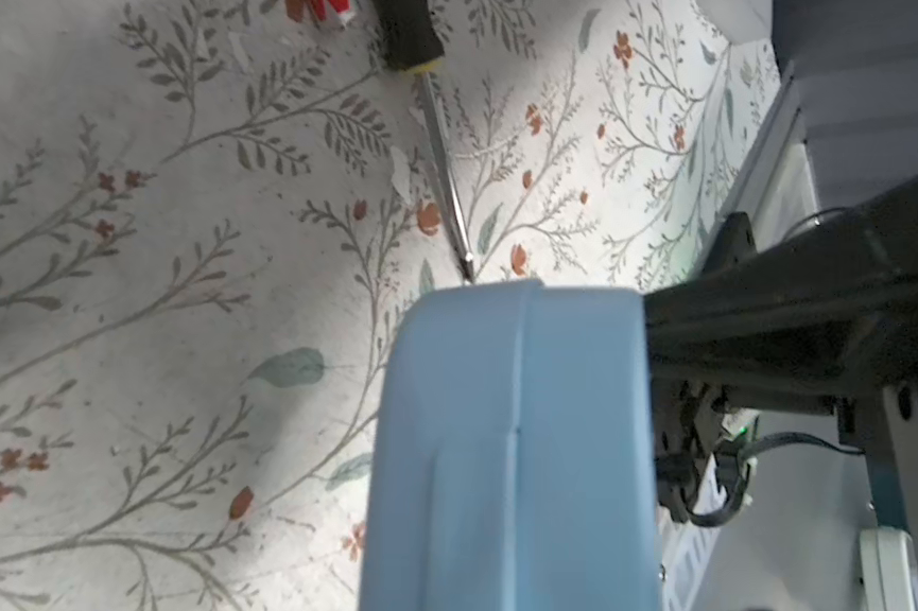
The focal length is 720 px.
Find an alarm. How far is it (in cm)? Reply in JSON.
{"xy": [500, 548], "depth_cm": 7.8}
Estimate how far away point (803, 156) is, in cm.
60.8
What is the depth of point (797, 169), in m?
0.59
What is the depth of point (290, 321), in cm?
19.5
